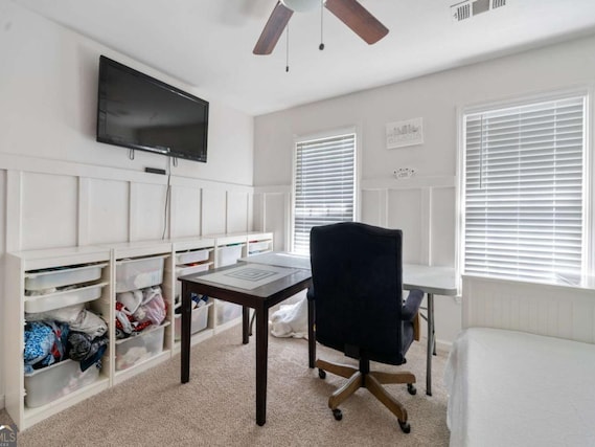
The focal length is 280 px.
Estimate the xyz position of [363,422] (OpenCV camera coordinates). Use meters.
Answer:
(0.38, 1.16, 1.63)

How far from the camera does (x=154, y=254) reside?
7.04ft

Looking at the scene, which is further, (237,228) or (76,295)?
(237,228)

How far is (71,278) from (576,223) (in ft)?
11.7

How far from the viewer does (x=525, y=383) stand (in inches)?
43.5

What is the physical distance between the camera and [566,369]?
4.01 feet

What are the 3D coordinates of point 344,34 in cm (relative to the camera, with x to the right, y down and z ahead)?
(33, -136, 200)

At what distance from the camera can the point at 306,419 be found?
1629 mm

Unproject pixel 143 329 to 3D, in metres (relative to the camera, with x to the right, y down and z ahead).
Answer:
(-1.17, 0.80, 2.03)

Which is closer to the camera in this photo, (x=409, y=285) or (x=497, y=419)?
(x=497, y=419)

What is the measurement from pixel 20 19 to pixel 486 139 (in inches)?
138

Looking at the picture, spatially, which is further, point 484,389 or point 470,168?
point 470,168

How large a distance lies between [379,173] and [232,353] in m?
2.20

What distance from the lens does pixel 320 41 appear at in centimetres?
208

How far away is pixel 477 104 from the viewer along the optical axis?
7.98 ft

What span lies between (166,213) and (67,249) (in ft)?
2.96

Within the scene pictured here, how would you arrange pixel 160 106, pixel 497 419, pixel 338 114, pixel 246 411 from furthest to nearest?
pixel 338 114 > pixel 160 106 > pixel 246 411 > pixel 497 419

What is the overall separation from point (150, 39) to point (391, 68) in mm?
2000

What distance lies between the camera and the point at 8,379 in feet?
5.16

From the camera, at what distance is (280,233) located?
3470 millimetres

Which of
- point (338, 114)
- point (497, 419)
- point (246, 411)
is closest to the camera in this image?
point (497, 419)

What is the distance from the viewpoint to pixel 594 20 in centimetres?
192

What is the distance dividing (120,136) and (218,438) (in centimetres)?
215
